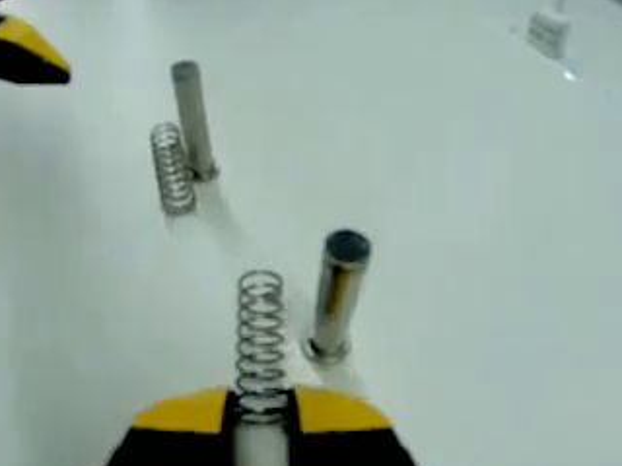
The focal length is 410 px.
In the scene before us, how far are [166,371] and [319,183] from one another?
107 millimetres

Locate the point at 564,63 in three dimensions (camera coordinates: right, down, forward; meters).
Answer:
(0.246, -0.151, 0.308)

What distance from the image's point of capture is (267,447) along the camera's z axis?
0.12 m

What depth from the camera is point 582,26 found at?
0.40 m

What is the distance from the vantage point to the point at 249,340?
0.13 metres

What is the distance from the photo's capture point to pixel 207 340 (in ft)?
0.45

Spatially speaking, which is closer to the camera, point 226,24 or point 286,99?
point 286,99

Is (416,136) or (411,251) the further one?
(416,136)

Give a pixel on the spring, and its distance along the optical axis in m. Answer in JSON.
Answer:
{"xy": [257, 334], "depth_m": 0.135}

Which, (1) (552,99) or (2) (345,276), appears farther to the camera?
(1) (552,99)

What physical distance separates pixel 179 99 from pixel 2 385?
5.31 inches

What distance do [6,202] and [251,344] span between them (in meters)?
0.15

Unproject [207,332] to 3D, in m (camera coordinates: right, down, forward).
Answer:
(-0.036, 0.036, 0.138)

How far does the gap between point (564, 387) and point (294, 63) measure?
24.5 centimetres

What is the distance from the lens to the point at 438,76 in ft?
0.86

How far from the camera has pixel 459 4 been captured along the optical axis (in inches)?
14.66

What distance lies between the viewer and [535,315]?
0.15 m

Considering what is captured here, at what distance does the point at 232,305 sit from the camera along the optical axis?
0.15 metres
